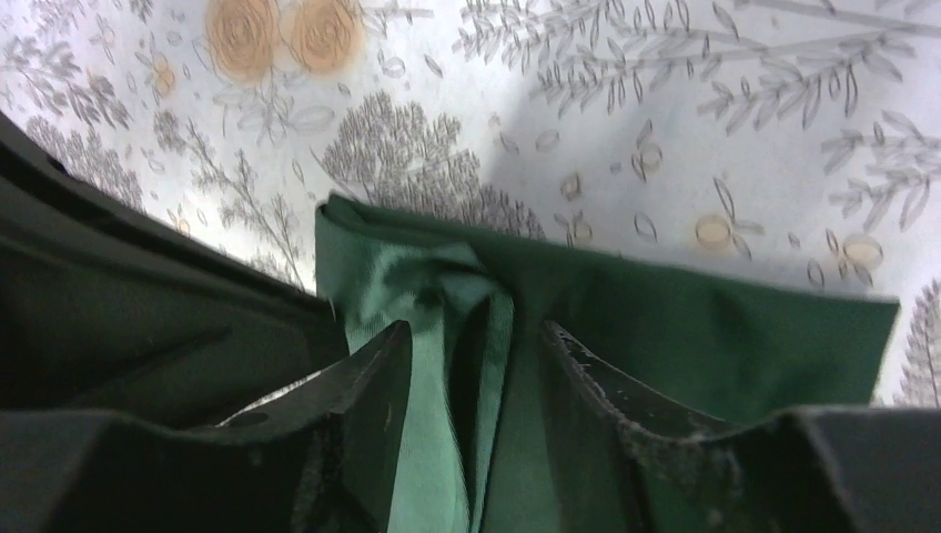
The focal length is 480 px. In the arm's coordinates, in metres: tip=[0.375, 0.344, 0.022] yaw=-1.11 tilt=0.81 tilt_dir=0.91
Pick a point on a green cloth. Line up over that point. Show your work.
Green cloth: pixel (746, 349)
Going straight down, the gripper lands at: (481, 325)
Error right in the picture: about 0.076 m
Error up in the picture: about 0.000 m
Picture right, in the arm's axes = (cos(yaw), sin(yaw)) = (cos(-1.11), sin(-1.11)) = (0.445, -0.896)
Picture up, in the arm's axes = (-sin(yaw), cos(yaw)) = (0.896, 0.445)
Move = error right * picture right + error up * picture up = 0.076 * (0.445, -0.896) + 0.000 * (0.896, 0.445) = (0.034, -0.068) m
Goal = tip + move = (0.375, 0.344) + (0.034, -0.068) = (0.409, 0.276) m
Distance to move = sqrt(0.034^2 + (-0.068)^2) = 0.076 m
Lined up before moving (within 0.02 m)? 0.076 >= 0.02, so no
